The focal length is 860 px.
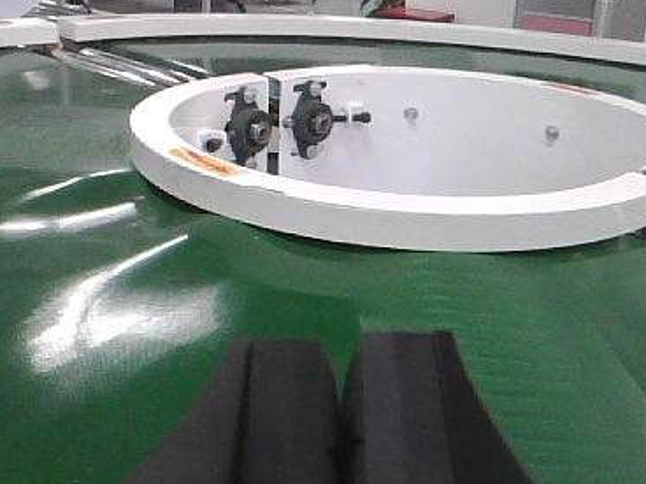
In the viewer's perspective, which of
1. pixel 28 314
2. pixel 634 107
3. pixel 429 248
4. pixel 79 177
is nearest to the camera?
pixel 28 314

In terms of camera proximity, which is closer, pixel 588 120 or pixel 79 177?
pixel 79 177

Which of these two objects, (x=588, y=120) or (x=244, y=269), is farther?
(x=588, y=120)

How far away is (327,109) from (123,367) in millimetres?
692

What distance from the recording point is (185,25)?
1545mm

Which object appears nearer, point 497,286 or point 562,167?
point 497,286

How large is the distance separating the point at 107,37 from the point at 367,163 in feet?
1.824

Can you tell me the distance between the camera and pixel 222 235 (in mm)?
671

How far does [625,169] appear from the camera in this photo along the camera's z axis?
99.8cm

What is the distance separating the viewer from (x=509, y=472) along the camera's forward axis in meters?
0.095

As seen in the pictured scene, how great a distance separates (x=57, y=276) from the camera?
1.935ft

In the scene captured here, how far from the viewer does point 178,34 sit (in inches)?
60.49

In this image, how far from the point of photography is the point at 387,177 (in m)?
1.199

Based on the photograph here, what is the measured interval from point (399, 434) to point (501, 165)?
1.106m

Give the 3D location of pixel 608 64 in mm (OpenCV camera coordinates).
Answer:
(528, -329, 1568)

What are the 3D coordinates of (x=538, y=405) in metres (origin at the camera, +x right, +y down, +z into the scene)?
(0.116, 0.087, 0.471)

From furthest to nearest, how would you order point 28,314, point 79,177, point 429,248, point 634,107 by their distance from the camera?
point 634,107 → point 79,177 → point 429,248 → point 28,314

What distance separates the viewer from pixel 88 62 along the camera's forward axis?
1295 millimetres

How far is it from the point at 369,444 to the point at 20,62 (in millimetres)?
1288

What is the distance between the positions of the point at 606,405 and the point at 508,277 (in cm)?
16.3

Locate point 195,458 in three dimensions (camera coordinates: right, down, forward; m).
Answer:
(-0.014, 0.023, 0.096)

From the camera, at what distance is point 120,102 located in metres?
1.074

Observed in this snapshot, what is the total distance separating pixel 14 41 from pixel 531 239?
992 millimetres
